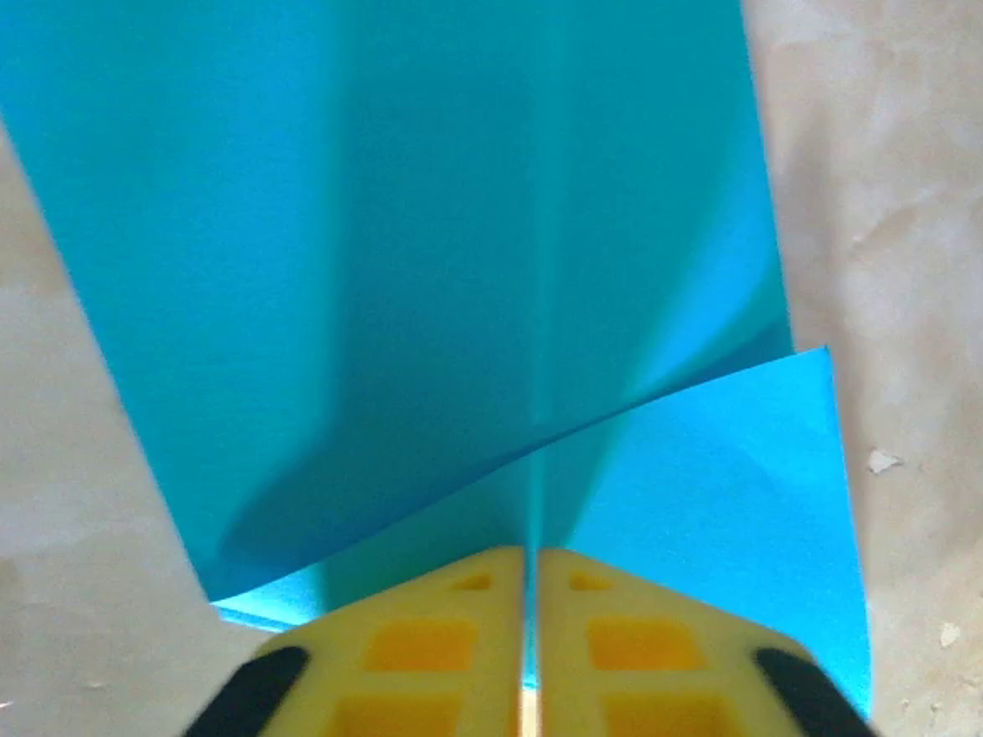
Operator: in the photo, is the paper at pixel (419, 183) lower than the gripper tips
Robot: No.
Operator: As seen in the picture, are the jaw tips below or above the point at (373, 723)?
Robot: In the picture, the jaw tips are above the point at (373, 723).
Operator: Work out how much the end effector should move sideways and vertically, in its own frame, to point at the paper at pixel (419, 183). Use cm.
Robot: Aligning the claw with the paper at pixel (419, 183) in the end effector's frame takes 1.4 cm to the left and 5.3 cm up.
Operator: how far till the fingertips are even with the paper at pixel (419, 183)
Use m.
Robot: 0.015 m forward.
